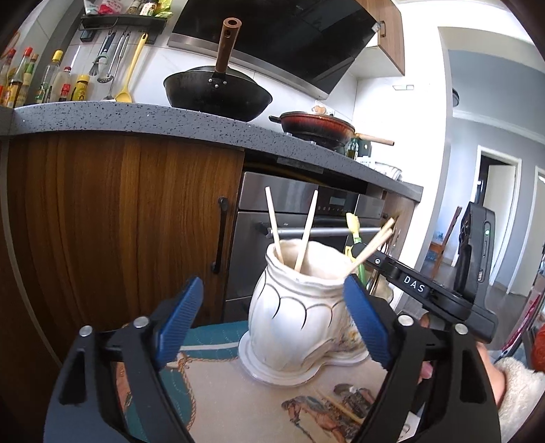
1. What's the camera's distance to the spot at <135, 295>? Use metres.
around 0.331 metres
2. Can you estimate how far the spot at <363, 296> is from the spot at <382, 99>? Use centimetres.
around 148.2 centimetres
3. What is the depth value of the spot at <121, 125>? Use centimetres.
around 22.3 centimetres
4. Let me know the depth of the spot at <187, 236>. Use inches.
around 14.4 inches
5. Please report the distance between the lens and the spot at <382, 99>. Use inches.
around 43.3 inches
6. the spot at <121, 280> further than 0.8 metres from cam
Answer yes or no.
no
